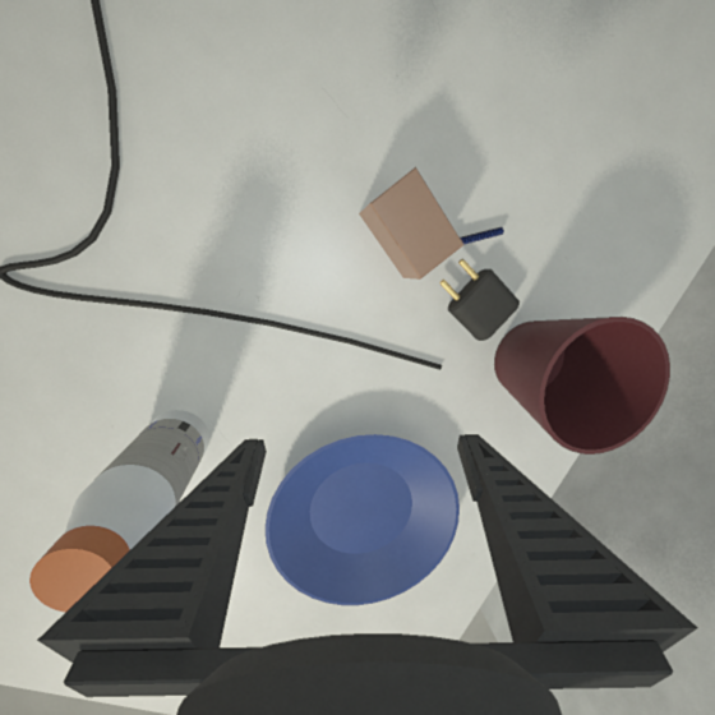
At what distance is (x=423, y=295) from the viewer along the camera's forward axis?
0.855 ft

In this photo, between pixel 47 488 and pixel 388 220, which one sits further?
pixel 47 488

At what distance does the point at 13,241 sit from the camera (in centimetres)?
21.5

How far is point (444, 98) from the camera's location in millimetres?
232

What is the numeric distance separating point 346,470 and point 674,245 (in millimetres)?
311

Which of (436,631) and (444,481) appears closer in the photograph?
(444,481)

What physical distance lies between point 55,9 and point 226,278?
6.34 inches

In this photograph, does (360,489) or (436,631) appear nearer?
(360,489)

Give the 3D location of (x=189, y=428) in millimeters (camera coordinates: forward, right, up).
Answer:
(238, -111, -47)

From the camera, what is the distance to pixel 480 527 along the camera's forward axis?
31.8 cm

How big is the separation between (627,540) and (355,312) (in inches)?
21.19

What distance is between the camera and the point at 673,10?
24.0cm

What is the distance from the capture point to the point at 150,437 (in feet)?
0.698

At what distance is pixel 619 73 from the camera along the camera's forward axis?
24.4cm

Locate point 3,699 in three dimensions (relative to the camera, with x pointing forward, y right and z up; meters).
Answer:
(1.078, -1.063, -1.025)

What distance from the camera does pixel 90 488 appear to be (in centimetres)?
16.9

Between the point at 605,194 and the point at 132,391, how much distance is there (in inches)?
14.39
